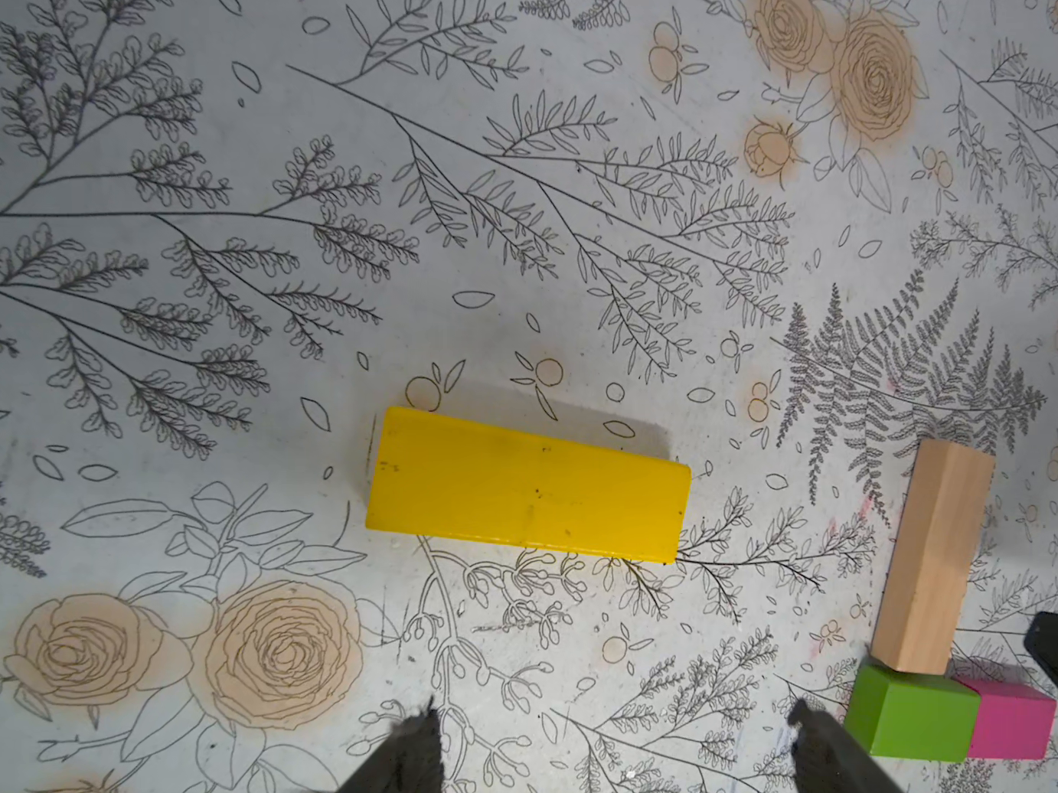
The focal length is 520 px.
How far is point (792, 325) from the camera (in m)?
0.187
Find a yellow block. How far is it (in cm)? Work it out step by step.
Position in the image: (473, 482)
Edge pixels: (377, 466), (682, 524)
Span in pixels = √((682 − 377)² + (524 − 466)²) = 310 px
True span ≈ 8.8 cm
Distance = focal length × true span / span in pixels = 520 × 8.8 / 310 = 14.8 cm
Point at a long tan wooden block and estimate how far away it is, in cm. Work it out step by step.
Position in the image: (938, 536)
Edge pixels: (905, 671), (960, 445)
Span in pixels = √((960 − 905)² + (671 − 445)²) = 233 px
True span ≈ 8.7 cm
Distance = focal length × true span / span in pixels = 520 × 8.7 / 233 = 19.4 cm
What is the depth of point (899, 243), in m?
0.202
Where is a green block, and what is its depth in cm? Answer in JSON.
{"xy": [912, 715], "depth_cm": 20.9}
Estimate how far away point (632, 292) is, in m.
0.163
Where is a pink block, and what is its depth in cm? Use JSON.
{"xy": [1014, 718], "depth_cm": 23.7}
